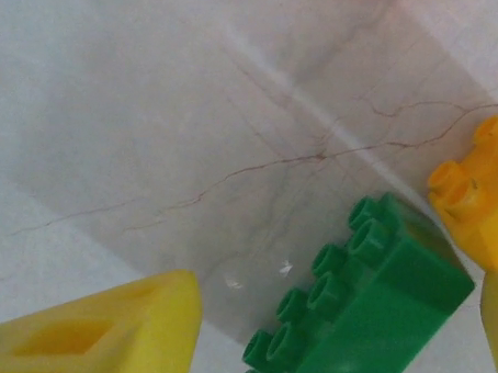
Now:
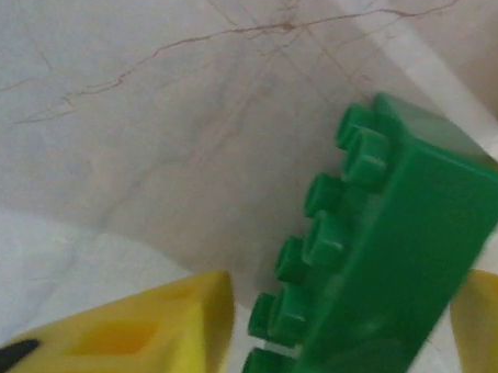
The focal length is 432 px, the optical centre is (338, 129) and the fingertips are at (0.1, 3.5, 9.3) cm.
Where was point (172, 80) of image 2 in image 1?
[237, 197]
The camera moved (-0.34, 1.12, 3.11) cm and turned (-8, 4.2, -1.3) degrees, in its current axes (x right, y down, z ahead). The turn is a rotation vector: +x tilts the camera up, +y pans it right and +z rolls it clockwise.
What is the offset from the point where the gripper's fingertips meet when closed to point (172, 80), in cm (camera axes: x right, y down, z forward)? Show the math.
Match in image 1: (237, 197)
Lens distortion: small
Without the rotation = (237, 197) rotated by (8, -4.2, 1.3) degrees = (203, 134)
Disparity in y = 134 - 80 = 54 px
Pixels from centre = 134 - 129 = 5 px
Depth = (focal length * move down - pixels from centre * move ahead) / disparity = (432 * 1.12 - 5 * 3.11) / 54 = (483.84 - 15.55) / 54 = 468.29 / 54 = 8.7 cm
Right of the camera = (x - centre x) * depth / focal length = (172 - 338) * 8.7 / 432 = -3.3 cm
Down from the camera = (y - centre y) * depth / focal length = (80 - 129) * 8.7 / 432 = -1.0 cm
From the fingertips = (right, down, depth) - fingertips = (-3.3, -1.0, 8.7) - (0.1, 3.5, 9.3) = (-3.4, -4.5, -0.6) cm
Between the fingers? no
